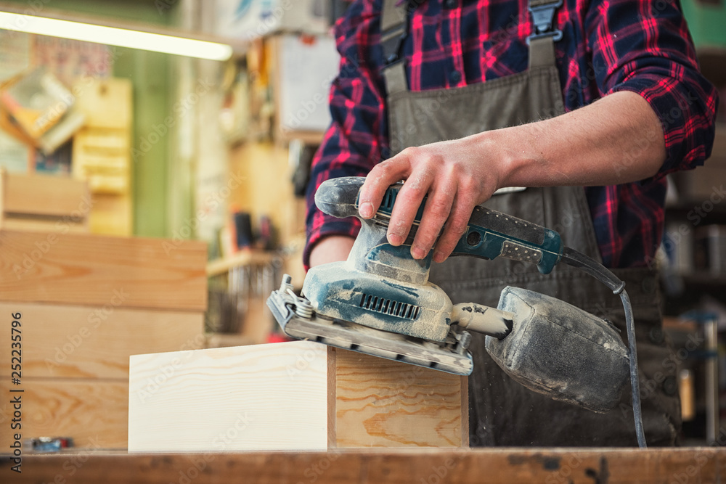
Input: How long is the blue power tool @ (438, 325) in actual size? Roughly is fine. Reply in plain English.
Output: Somewhere around 0.4 meters.
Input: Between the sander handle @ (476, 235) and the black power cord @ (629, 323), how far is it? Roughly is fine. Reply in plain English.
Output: Roughly 0.2 meters in a straight line.
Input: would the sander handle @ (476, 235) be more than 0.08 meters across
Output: No
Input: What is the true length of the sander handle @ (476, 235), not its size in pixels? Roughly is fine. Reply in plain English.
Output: Maybe 0.3 meters.
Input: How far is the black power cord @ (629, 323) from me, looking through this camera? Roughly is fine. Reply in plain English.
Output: 1.3 meters.
